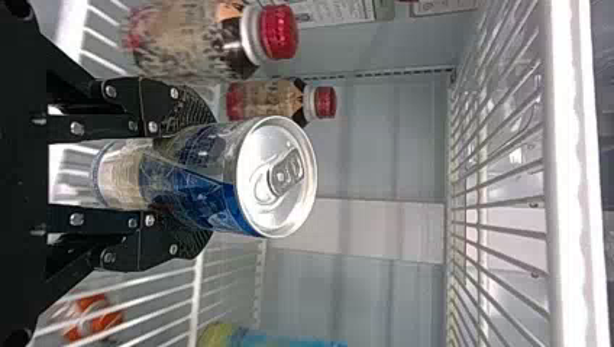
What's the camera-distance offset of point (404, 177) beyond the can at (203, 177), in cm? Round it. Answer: About 35 cm.
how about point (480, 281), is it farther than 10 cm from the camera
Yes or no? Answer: Yes.
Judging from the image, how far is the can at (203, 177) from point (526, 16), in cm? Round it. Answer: About 19 cm.
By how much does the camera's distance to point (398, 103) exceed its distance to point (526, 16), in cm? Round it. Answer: About 32 cm.
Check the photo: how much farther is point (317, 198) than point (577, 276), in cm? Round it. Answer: About 38 cm.
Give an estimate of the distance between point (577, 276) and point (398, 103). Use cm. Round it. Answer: About 40 cm.
